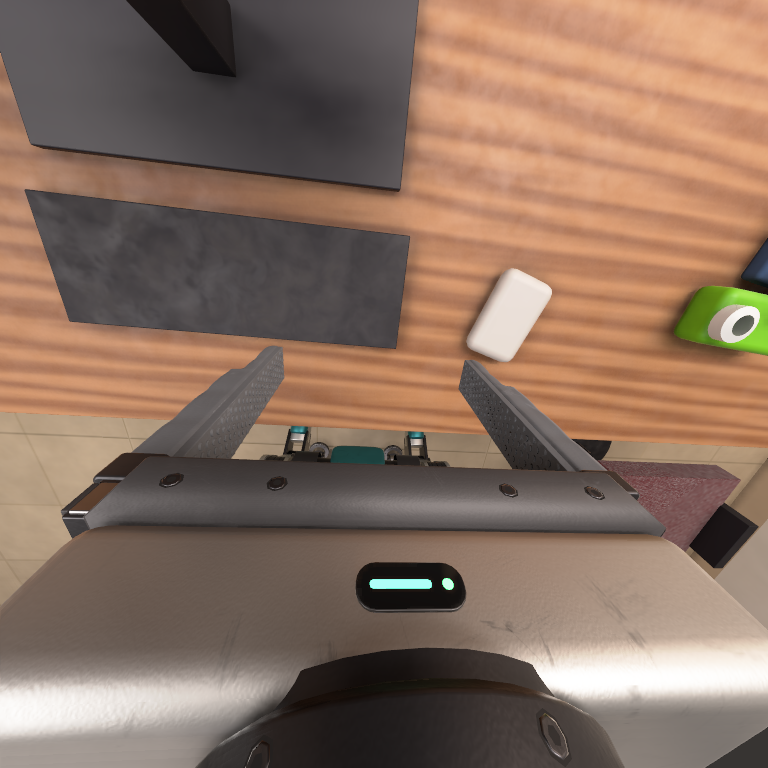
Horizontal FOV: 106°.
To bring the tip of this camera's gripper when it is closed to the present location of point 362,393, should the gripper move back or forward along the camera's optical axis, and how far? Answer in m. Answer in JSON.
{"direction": "forward", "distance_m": 0.325}

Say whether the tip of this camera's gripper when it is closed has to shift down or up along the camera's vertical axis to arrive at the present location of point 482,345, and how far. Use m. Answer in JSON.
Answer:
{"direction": "up", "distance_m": 0.052}

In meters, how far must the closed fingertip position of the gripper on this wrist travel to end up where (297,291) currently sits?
0.287

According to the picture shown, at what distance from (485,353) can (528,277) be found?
0.427ft

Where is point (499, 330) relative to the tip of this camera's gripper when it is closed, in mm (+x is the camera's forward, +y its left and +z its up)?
(255, -193, 75)

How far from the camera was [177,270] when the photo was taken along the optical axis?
41.1cm

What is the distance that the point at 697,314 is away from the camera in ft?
1.554

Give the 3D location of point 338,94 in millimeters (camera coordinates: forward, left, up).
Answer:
(347, 55, 352)

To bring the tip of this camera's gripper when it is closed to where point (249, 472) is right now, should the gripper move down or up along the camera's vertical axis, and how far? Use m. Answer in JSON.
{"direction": "down", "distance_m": 0.033}

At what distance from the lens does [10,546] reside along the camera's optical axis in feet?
5.346

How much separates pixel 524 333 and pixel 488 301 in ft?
0.265

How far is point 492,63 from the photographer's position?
1.166 ft

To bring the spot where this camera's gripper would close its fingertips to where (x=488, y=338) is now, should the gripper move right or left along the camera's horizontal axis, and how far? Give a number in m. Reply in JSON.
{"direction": "right", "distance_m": 0.177}

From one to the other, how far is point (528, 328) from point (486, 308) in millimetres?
78

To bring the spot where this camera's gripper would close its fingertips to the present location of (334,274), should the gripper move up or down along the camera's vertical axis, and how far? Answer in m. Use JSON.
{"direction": "up", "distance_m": 0.152}

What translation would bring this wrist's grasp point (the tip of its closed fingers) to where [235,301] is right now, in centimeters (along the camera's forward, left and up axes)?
(22.5, 21.8, 11.4)

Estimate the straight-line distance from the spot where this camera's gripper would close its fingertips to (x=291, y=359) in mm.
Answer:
331

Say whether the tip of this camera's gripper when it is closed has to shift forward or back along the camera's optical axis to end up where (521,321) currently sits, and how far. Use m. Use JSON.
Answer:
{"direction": "forward", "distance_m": 0.251}

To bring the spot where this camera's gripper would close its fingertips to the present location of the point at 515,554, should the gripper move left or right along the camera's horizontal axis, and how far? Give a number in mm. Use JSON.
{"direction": "right", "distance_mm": 33}

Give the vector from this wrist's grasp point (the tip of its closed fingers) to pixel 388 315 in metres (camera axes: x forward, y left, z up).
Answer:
(0.247, -0.014, 0.098)
